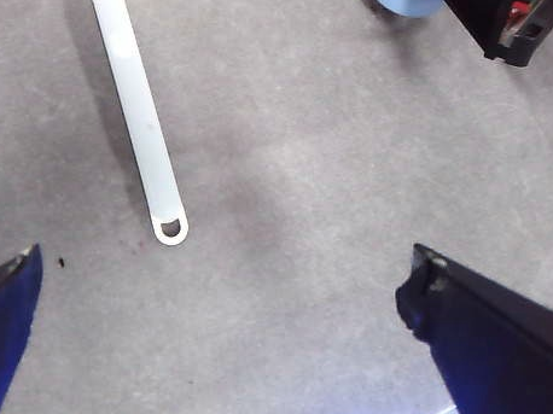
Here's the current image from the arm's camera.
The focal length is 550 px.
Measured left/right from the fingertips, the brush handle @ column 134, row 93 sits five centimetres left.
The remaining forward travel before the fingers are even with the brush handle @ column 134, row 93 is twenty centimetres.
